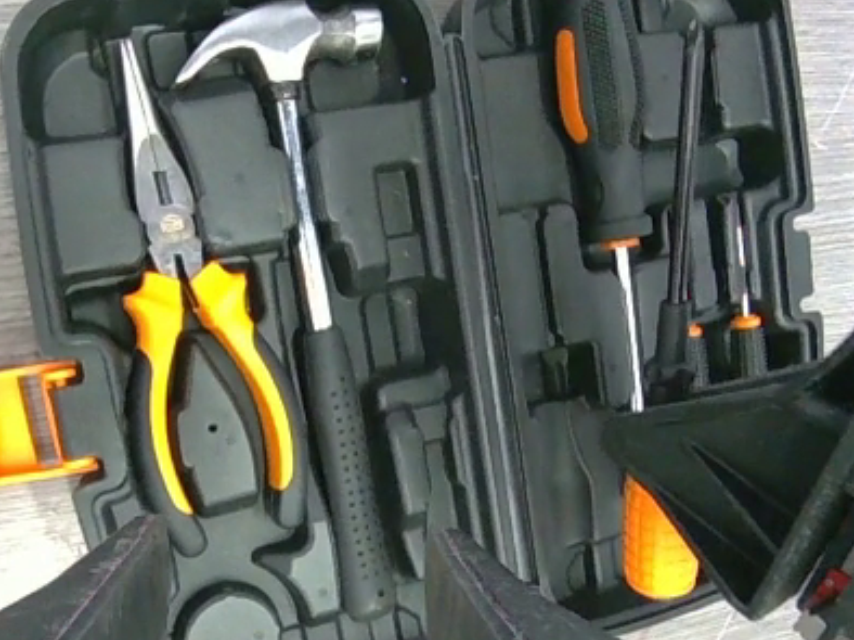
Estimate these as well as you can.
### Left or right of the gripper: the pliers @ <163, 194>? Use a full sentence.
The pliers @ <163, 194> is positioned to the gripper's left.

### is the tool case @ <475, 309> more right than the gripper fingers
Yes

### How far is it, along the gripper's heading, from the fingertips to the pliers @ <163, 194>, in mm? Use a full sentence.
The forward distance from the fingertips along the gripper's pointing direction to the pliers @ <163, 194> is 146 mm.

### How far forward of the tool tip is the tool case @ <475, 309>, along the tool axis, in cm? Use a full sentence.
Depth-wise, along the approach, the tool case @ <475, 309> lies in front of the fingers by 14.1 cm.

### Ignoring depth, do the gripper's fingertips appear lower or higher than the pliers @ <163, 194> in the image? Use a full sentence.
In the image, the gripper's fingertips appear lower than the pliers @ <163, 194>.

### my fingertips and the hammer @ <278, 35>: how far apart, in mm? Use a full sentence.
The distance separating the hammer @ <278, 35> from the fingertips is 189 mm.

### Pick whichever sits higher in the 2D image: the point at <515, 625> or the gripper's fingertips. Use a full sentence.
The gripper's fingertips are higher in the 2D image.

